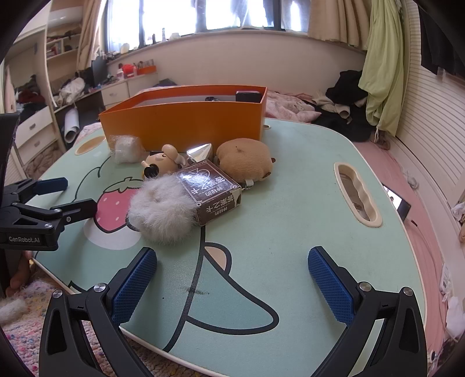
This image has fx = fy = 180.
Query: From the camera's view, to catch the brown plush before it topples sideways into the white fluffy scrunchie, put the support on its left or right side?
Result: left
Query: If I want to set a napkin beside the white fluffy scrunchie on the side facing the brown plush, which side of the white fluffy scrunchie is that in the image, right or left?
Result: right
